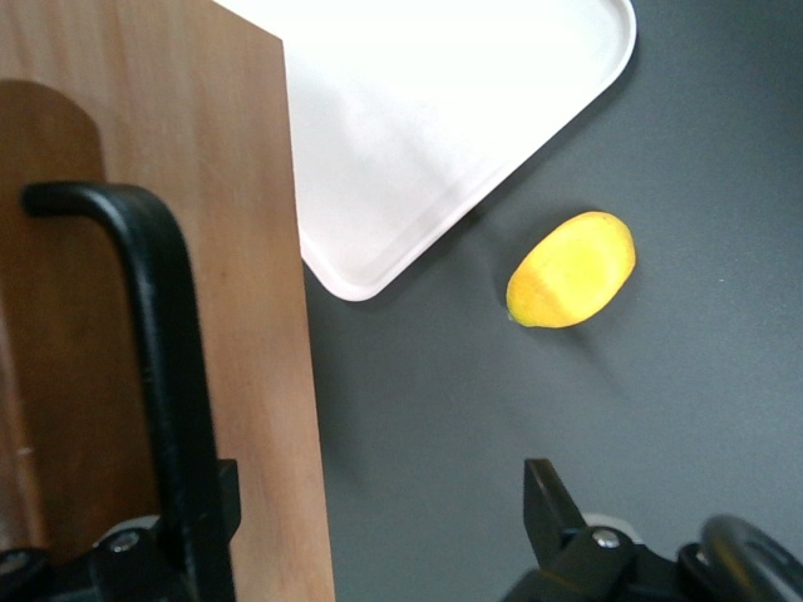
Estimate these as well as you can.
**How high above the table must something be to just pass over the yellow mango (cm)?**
roughly 3.7cm

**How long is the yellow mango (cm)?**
roughly 8.3cm

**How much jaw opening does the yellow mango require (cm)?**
roughly 5.3cm

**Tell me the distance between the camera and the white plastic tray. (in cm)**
roughly 34.1cm

